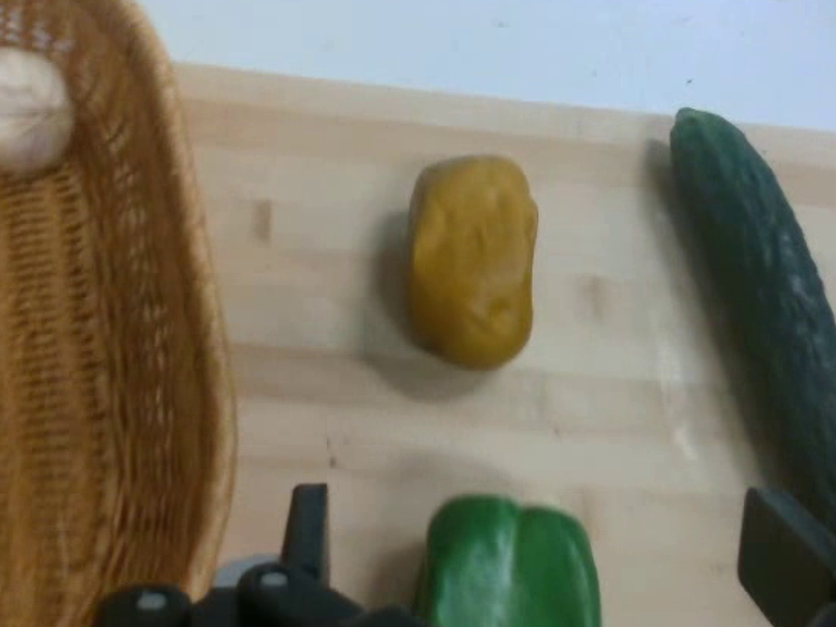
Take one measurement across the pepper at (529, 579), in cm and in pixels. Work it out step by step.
Actual span ≈ 6.5 cm
Edges: (421, 579), (597, 579)
Apparent span = 597 − 421 = 176 px
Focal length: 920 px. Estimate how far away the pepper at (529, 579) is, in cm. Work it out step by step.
Depth = focal length × actual span ÷ apparent span = 920 × 6.5 ÷ 176 = 34.0 cm
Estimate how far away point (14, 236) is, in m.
0.399
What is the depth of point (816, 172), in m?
0.470
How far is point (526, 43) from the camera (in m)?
0.484
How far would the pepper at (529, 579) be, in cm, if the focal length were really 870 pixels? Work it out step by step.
Depth = focal length × actual span ÷ apparent span = 870 × 6.5 ÷ 176 = 32.1 cm
